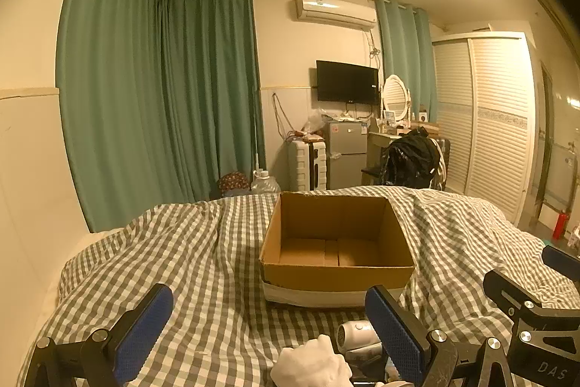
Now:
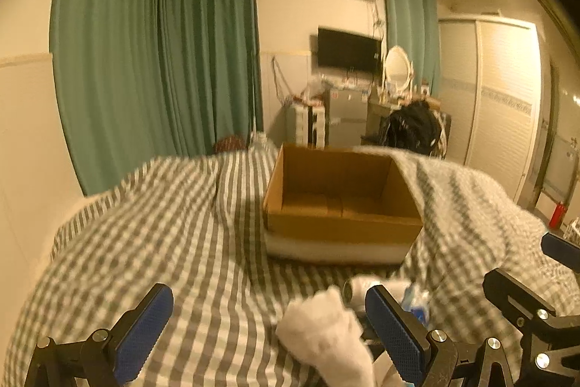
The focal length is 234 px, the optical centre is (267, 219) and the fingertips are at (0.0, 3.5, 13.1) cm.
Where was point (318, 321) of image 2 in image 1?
[309, 366]
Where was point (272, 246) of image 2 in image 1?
[270, 294]
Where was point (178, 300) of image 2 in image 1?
[181, 346]
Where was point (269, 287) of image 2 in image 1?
[267, 332]
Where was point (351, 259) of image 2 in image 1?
[346, 304]
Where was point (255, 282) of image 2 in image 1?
[254, 327]
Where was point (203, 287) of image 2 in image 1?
[204, 334]
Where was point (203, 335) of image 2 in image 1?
[203, 378]
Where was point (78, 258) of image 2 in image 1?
[87, 302]
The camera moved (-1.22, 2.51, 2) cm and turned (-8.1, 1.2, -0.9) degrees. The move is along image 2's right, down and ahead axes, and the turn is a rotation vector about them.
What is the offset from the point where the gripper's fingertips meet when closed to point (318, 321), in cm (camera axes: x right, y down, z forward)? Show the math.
Match in image 1: (309, 366)
Lens distortion: too large to triangulate
Depth by eye ≈ 20.1 cm
Right of the camera ≈ 4.7 cm
Down from the camera ≈ 9.6 cm
From the fingertips = (right, down, depth) − fingertips = (4.7, 9.6, 20.1) − (0.0, 3.5, 13.1) = (4.7, 6.1, 7.0) cm
Between the fingers? no
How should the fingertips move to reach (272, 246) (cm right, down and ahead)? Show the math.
Match in image 1: (270, 294)
Lens distortion: too large to triangulate
Depth by eye ≈ 32.9 cm
Right of the camera = (x − centre x) × depth ÷ focal length = (272 − 267) × 32.9 ÷ 234 = 0.7 cm
Down from the camera = (y − centre y) × depth ÷ focal length = (246 − 219) × 32.9 ÷ 234 = 3.8 cm
From the fingertips = (right, down, depth) − fingertips = (0.7, 3.8, 32.9) − (0.0, 3.5, 13.1) = (0.7, 0.3, 19.8) cm
Between the fingers? no
